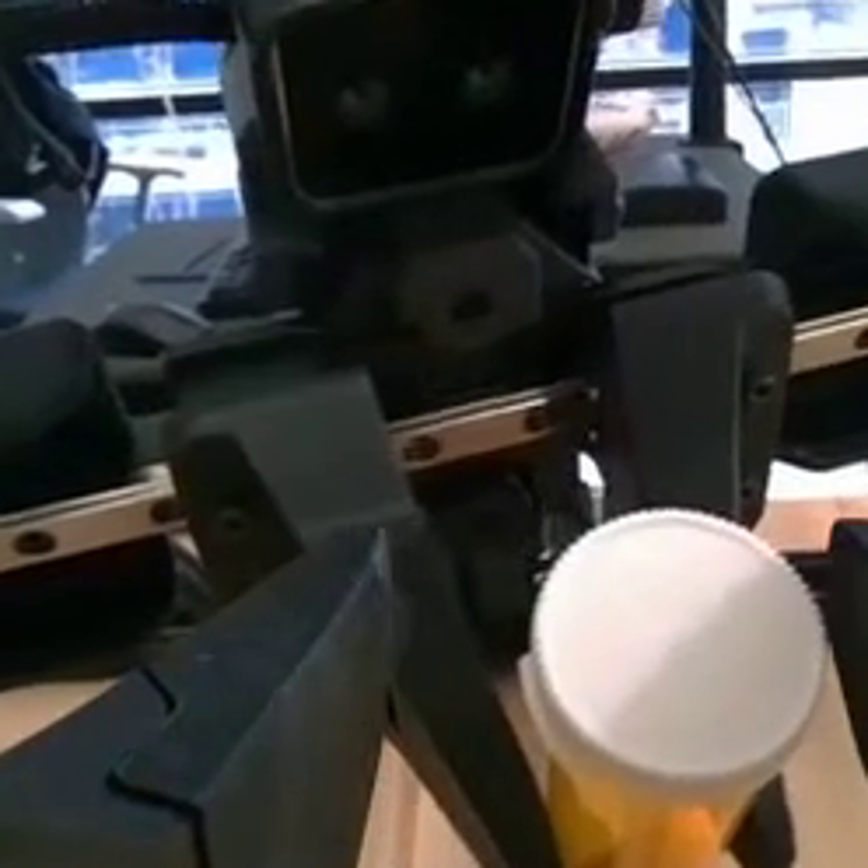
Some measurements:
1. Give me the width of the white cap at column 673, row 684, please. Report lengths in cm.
Something like 2.7 cm.
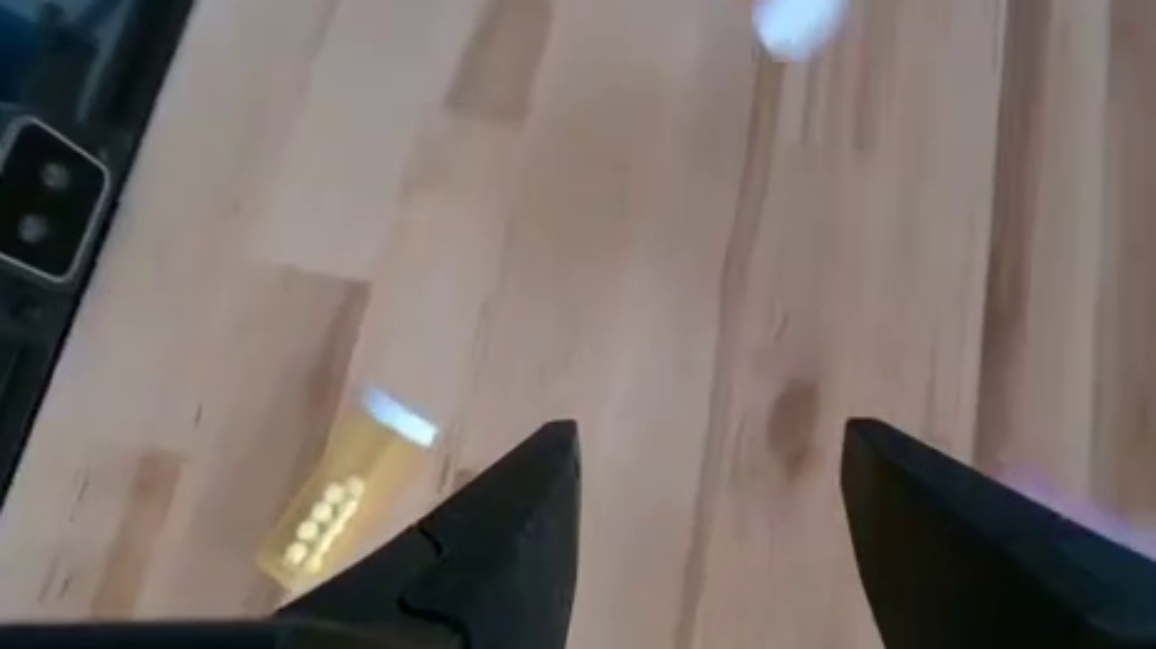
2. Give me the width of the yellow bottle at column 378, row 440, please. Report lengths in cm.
Something like 2.5 cm.
